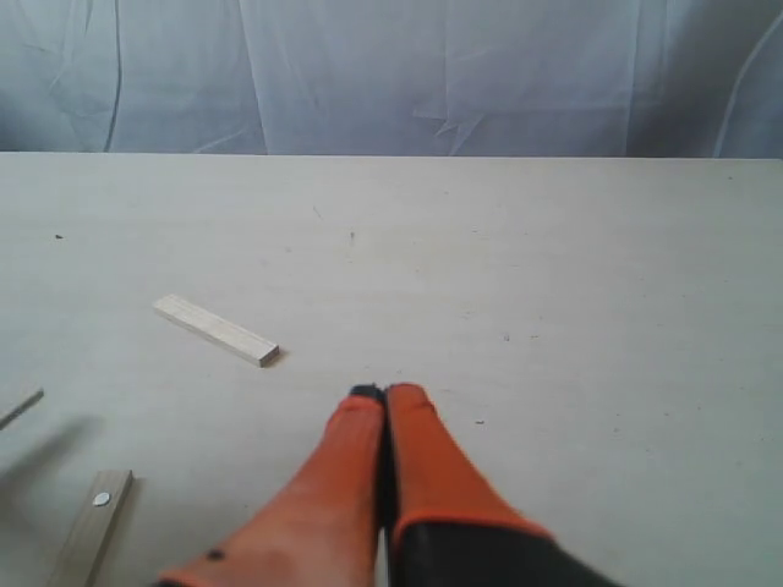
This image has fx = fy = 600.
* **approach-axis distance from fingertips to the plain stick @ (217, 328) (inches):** 10.8
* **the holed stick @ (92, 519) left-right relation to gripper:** left
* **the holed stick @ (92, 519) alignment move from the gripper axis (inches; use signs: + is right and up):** (-5.8, -6.0)
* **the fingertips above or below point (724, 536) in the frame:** above
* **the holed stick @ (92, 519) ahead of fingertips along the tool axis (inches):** 5.6
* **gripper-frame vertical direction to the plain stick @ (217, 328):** down
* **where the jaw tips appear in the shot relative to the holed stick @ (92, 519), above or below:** above
